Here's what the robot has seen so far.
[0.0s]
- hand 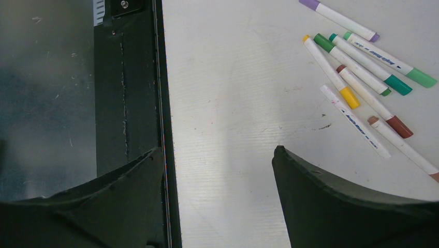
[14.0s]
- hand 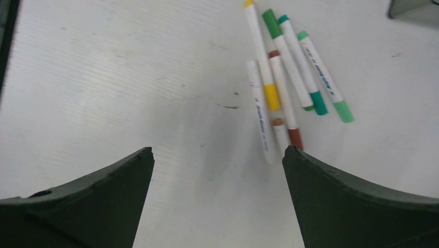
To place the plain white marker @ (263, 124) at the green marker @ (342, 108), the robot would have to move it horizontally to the right in the image.
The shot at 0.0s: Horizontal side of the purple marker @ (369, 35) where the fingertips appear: left
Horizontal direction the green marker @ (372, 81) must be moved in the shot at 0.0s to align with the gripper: left.
